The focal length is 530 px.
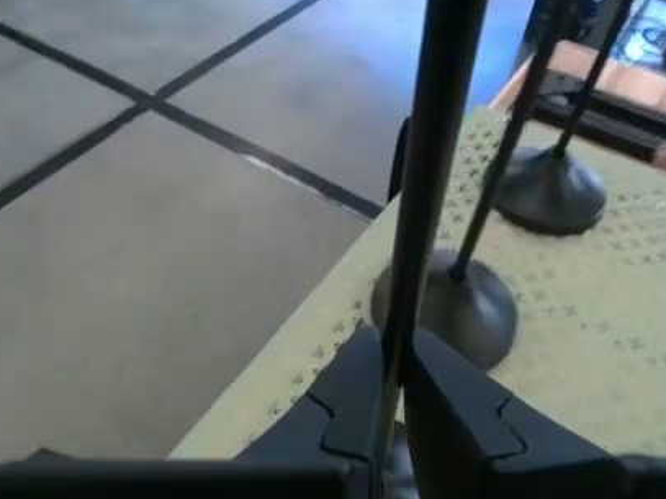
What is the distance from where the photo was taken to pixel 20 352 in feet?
4.22

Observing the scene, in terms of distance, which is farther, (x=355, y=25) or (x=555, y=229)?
(x=355, y=25)

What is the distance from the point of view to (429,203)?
2.87 inches

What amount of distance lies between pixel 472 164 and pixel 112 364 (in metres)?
1.18

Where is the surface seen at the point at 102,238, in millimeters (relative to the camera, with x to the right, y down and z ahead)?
(-660, -32, 1532)

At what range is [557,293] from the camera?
10.21 inches

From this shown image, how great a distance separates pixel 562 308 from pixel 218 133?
1.74m

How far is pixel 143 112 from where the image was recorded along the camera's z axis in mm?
1924

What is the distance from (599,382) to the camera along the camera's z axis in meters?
0.23

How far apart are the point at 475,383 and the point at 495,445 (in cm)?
1.8

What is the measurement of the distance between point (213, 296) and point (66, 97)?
1093 millimetres

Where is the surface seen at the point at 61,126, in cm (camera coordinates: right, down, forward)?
(-93.6, -42.2, 185.4)

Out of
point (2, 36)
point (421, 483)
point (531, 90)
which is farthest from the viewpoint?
point (2, 36)

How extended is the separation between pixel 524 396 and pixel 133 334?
1259mm

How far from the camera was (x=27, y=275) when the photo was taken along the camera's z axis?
1.44 metres

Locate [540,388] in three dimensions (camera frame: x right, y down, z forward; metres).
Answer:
(0.090, 0.060, 0.226)

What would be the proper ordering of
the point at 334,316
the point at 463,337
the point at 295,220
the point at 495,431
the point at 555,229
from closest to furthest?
1. the point at 495,431
2. the point at 463,337
3. the point at 334,316
4. the point at 555,229
5. the point at 295,220

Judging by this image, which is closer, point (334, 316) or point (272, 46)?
point (334, 316)

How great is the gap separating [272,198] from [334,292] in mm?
1427

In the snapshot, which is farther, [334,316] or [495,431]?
[334,316]

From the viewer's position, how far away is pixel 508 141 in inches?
6.74

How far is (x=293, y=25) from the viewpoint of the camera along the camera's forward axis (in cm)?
237.5

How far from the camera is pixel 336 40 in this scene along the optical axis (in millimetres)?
2304
